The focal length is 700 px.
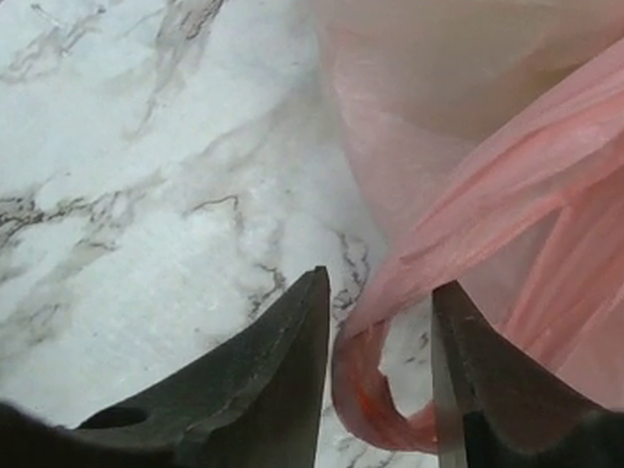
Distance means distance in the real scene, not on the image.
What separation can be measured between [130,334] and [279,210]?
2.45 inches

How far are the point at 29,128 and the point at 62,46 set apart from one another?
0.03 meters

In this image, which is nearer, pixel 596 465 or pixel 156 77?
pixel 596 465

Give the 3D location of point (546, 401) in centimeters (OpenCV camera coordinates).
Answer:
(2.7, 2.0, 7.9)

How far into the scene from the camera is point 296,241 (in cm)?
22.4

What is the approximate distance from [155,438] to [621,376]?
5.33 inches

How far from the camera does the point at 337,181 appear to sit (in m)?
0.22

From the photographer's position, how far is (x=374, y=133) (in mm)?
189

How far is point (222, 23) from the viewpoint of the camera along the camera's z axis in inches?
8.57

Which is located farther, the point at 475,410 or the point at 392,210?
the point at 392,210

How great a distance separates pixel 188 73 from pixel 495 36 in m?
0.10

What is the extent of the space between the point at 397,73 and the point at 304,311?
0.264ft

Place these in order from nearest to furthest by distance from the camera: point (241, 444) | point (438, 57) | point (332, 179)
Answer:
point (241, 444) → point (438, 57) → point (332, 179)

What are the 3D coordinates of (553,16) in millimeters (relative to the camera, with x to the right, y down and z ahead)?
(53, -48, 145)

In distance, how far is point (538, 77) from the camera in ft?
0.53

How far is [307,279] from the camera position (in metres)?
0.14

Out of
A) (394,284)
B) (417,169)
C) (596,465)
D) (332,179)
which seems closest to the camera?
(596,465)

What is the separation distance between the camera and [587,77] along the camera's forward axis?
0.13 metres

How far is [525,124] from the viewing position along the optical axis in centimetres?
13.6

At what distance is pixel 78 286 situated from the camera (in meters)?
0.23

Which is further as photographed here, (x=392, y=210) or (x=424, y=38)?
(x=392, y=210)

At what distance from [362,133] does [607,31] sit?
0.07m

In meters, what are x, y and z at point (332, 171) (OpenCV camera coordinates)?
(0.007, -0.020, 0.220)
